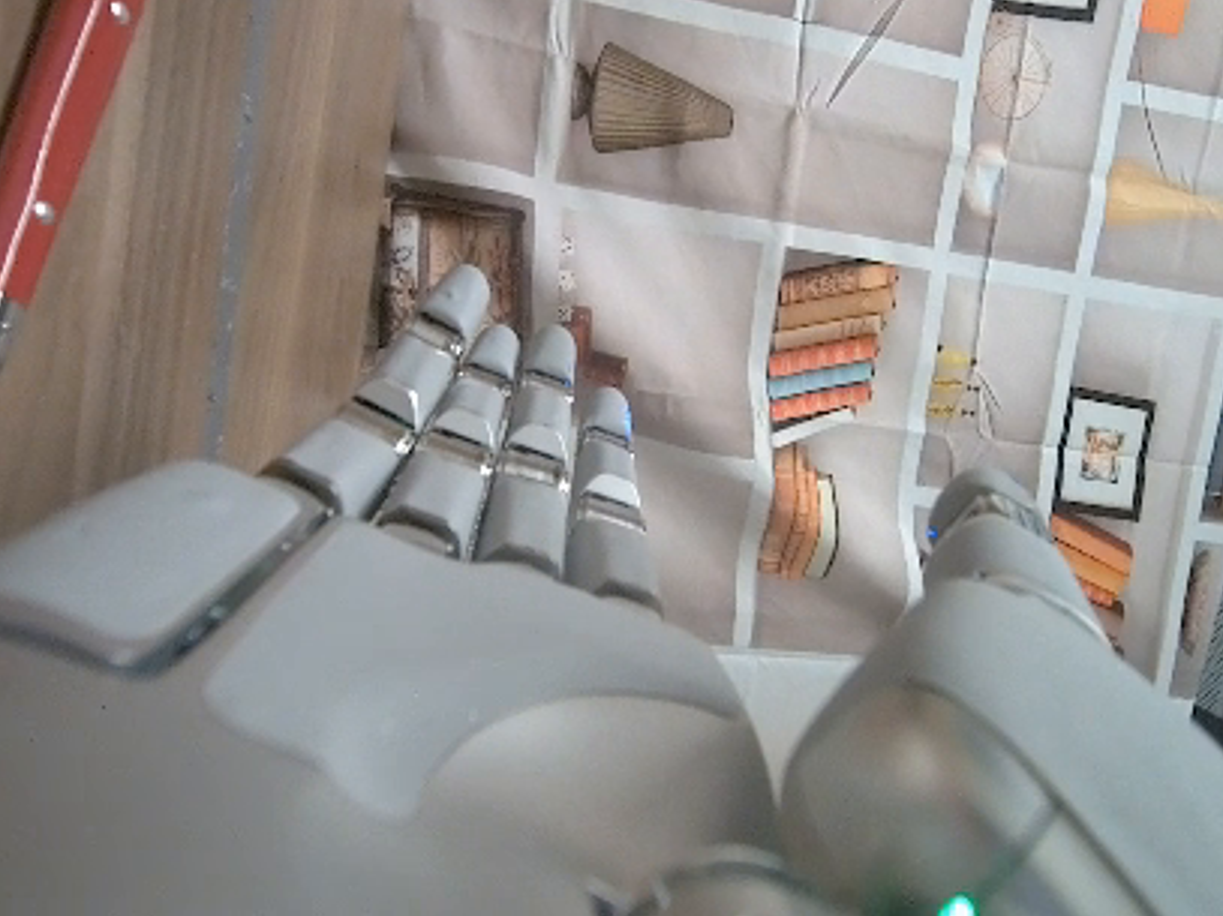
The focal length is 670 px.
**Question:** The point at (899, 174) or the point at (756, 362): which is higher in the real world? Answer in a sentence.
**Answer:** Of the point at (899, 174) and the point at (756, 362), the point at (899, 174) is higher.

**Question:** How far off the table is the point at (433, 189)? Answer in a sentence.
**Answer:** Measured up from the table, the point at (433, 189) is at 37 mm.

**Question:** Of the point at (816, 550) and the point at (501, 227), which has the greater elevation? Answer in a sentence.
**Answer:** Of the point at (816, 550) and the point at (501, 227), the point at (816, 550) is higher.

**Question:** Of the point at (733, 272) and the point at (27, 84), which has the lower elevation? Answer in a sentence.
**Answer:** The one that's lower is the point at (27, 84).

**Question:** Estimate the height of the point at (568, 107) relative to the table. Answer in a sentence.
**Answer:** The point at (568, 107) is 135 mm above the table.

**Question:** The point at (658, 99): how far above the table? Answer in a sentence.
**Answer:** Relative to the table, the height of the point at (658, 99) is 207 mm.

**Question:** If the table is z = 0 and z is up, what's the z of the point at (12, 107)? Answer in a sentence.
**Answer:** The point at (12, 107) is 0 mm above the table.

